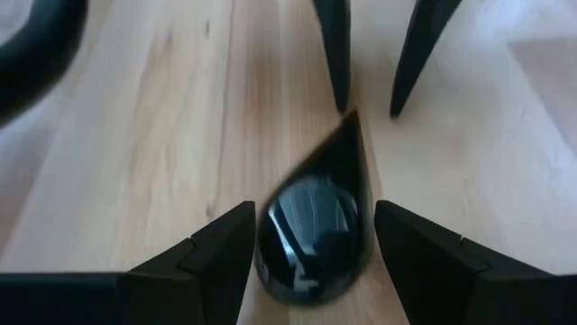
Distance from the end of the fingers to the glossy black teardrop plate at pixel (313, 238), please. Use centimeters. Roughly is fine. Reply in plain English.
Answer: The distance separating the glossy black teardrop plate at pixel (313, 238) from the fingertips is 1 centimeter.
